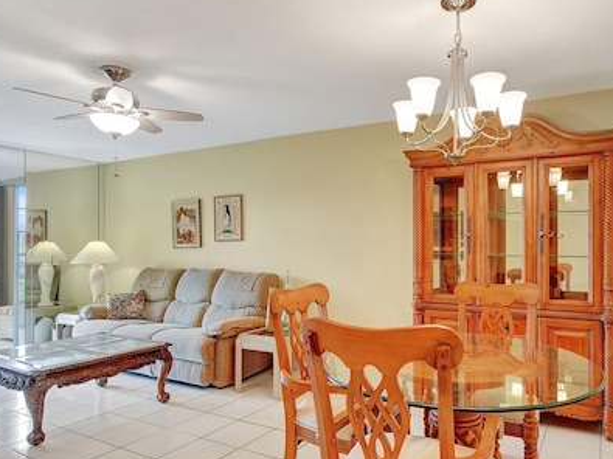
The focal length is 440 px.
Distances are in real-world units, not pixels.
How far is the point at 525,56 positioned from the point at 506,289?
4.70 ft

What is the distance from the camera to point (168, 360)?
397 cm

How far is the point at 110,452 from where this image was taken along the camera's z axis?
3.00m

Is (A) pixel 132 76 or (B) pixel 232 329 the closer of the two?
(A) pixel 132 76

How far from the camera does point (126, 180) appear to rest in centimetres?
632

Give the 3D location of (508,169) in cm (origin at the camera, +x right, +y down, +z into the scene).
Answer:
(149, -44, 302)

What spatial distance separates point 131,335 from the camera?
181 inches

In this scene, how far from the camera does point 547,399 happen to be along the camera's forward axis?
1476mm

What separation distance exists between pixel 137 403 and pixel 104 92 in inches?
98.2

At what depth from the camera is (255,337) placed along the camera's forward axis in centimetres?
413

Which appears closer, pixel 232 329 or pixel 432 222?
pixel 432 222

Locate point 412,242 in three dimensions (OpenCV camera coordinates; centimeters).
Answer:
(95, 12, 376)

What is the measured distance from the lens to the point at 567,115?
307cm

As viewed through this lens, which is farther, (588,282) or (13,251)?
(13,251)

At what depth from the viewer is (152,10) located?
91.2 inches

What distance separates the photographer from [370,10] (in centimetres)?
214

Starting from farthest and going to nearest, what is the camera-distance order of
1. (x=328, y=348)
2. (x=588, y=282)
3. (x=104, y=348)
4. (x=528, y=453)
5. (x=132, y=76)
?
(x=104, y=348) → (x=132, y=76) → (x=588, y=282) → (x=528, y=453) → (x=328, y=348)

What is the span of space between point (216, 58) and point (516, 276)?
2.53 meters

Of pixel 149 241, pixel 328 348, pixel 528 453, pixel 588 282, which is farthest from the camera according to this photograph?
pixel 149 241

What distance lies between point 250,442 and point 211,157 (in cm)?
341

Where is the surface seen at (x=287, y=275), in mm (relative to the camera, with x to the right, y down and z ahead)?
(-162, 486, 4708)

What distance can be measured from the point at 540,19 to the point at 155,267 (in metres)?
5.20

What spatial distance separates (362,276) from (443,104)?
1.73m
